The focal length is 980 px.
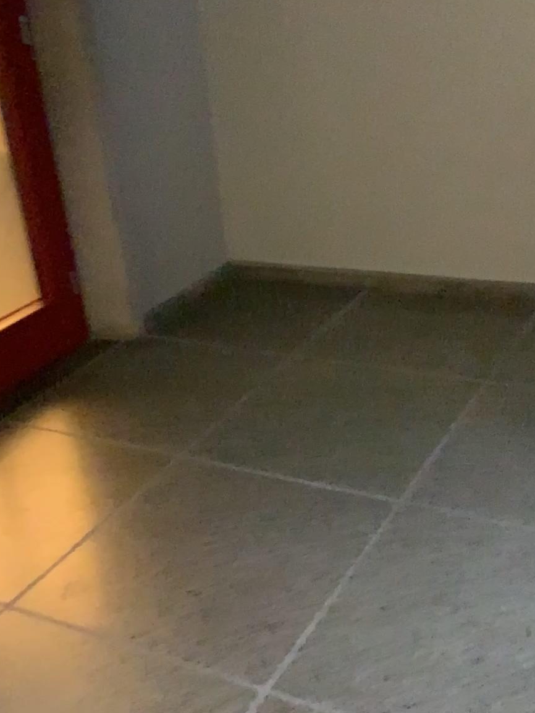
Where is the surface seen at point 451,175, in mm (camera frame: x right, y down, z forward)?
(663, -650, 3547)

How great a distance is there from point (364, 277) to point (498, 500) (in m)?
1.61

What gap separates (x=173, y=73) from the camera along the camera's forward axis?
3.77 meters

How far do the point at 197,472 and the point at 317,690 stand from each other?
914 mm

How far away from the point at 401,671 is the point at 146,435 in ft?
4.05

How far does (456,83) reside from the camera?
3.41 meters

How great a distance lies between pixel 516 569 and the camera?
85.8 inches

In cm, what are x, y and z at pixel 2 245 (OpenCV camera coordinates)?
(-89, -37, 326)

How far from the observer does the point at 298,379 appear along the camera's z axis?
10.4ft

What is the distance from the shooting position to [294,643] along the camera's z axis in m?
2.01

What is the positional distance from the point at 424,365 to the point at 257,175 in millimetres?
1190

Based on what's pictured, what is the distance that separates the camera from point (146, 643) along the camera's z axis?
205 cm

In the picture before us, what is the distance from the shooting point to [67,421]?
119 inches

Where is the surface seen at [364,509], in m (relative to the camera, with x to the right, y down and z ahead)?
(0.24, 0.38, 2.46)

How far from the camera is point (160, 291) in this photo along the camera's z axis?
384 centimetres

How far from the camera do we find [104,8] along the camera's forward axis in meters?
3.34
